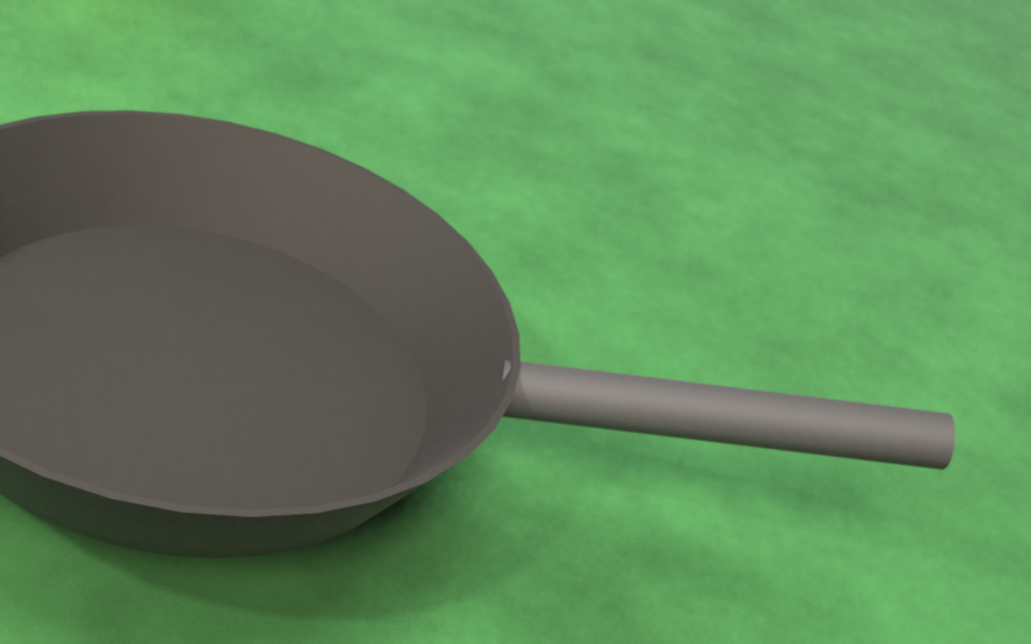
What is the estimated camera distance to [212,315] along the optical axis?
55.5 cm

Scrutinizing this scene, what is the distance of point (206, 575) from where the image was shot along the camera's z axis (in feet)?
1.48

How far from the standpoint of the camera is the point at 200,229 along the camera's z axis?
600 mm

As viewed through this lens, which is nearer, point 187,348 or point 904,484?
point 187,348

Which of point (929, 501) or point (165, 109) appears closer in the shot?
point (929, 501)

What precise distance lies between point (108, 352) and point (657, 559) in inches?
8.80

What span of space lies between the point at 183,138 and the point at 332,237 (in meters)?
0.08

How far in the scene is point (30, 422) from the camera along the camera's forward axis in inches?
18.83

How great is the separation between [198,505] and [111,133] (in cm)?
18.9

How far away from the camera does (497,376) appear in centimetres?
52.1

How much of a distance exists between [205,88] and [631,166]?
24.0 cm

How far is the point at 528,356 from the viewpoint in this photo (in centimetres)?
60.4

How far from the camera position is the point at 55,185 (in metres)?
0.56

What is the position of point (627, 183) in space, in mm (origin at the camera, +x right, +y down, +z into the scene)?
(62, -77, 762)

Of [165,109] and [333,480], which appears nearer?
[333,480]

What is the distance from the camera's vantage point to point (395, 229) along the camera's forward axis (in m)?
0.59

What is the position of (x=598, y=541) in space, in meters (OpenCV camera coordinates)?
(0.032, 0.084, 0.521)
